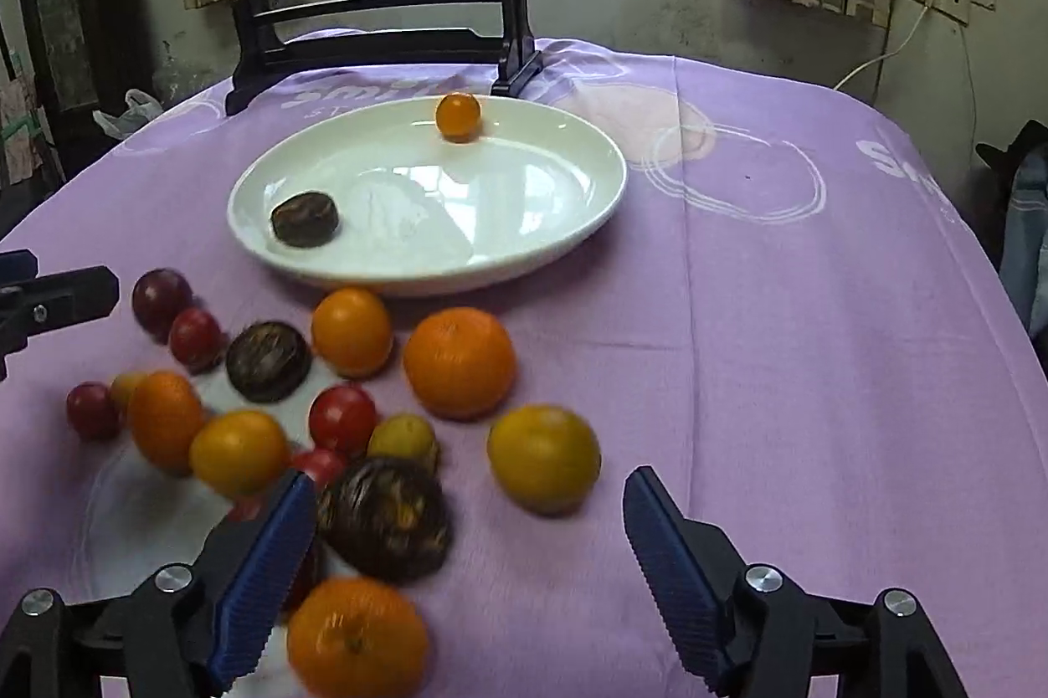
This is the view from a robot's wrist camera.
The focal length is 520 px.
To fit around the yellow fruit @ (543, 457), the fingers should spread 0.039m.
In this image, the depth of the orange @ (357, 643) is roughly 0.127m.
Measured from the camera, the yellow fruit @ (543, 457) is 0.169m away.
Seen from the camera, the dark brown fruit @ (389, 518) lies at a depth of 0.156m.
